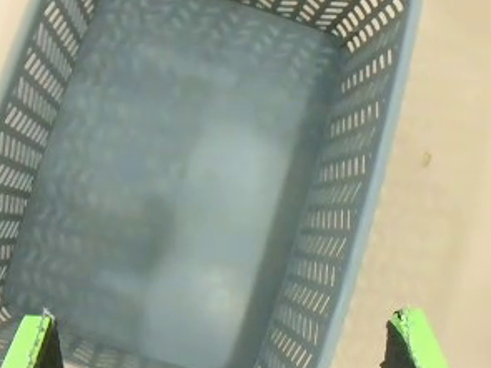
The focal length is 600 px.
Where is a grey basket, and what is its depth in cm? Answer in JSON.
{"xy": [175, 174], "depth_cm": 45.1}
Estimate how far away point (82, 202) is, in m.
0.443
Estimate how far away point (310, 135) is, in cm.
46.0
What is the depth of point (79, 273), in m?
0.435
